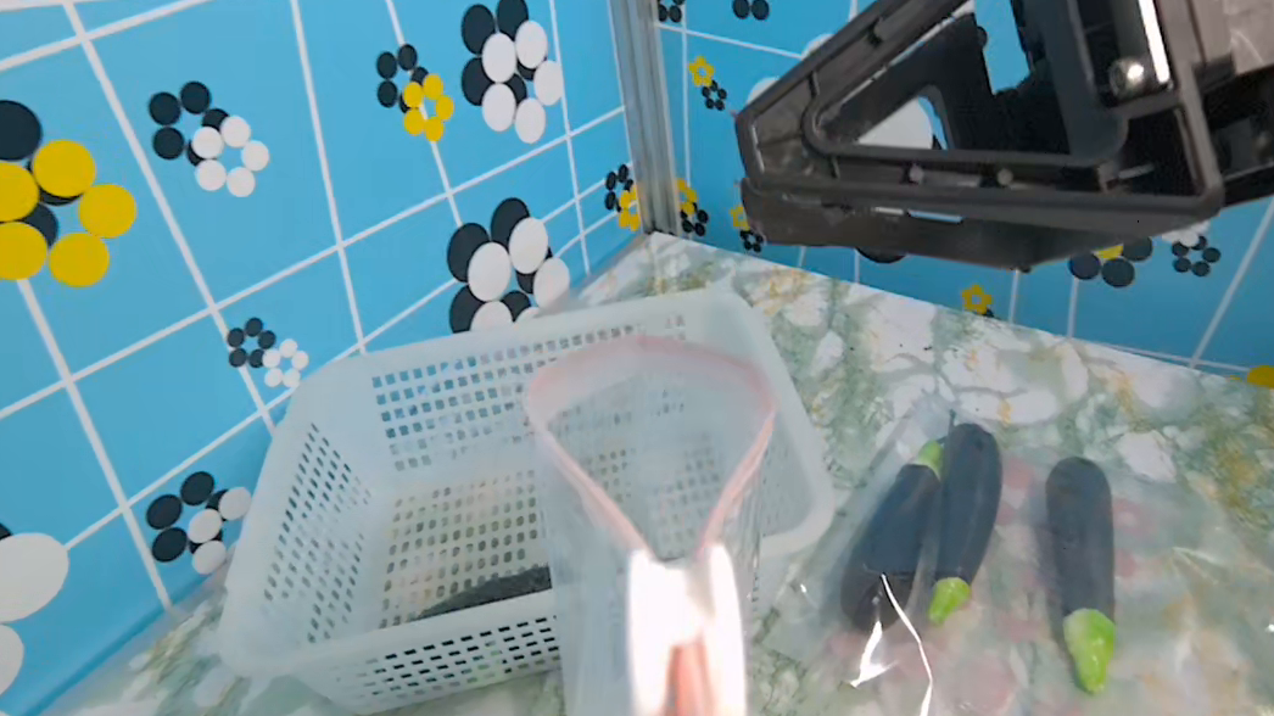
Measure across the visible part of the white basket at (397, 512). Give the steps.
True span ~ 25.2 cm
Opposite edges: (468, 334), (552, 666)
Apparent span = sqrt((552 - 468)**2 + (666 - 334)**2) = 342 px
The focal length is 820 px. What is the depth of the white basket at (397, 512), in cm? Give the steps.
Depth = focal length * true span / apparent span = 820 * 25.2 / 342 = 60.4 cm
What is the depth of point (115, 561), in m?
0.587
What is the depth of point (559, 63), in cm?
85.7
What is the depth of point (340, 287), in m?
0.693
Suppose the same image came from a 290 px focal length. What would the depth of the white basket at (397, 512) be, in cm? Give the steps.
Depth = focal length * true span / apparent span = 290 * 25.2 / 342 = 21.4 cm
